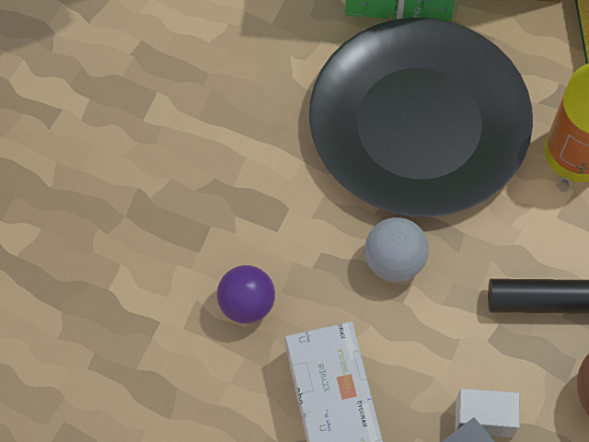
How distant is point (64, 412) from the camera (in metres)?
0.89

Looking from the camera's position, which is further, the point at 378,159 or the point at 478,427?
the point at 378,159

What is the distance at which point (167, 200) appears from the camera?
3.123 feet

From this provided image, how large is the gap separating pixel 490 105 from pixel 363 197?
0.13 metres

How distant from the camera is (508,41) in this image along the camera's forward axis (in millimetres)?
1001

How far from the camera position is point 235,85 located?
99.0cm

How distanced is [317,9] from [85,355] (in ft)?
1.12

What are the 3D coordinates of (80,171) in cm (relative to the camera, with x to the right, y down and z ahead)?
(-16.7, -3.8, 96.3)

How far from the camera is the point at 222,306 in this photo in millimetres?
888

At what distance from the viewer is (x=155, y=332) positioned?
0.91m

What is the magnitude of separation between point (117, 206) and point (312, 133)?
16.1cm

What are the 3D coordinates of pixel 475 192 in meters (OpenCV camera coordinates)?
(0.137, -0.021, 0.932)

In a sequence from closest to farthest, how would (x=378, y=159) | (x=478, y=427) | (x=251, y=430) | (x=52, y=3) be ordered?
1. (x=478, y=427)
2. (x=251, y=430)
3. (x=378, y=159)
4. (x=52, y=3)

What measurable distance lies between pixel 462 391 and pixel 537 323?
9.1 centimetres

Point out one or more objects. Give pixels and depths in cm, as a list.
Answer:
- plate (421, 117): 97.1 cm
- block (489, 411): 85.3 cm

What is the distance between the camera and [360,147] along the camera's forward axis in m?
0.96

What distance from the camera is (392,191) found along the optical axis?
93.8 centimetres

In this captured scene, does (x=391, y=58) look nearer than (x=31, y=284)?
No
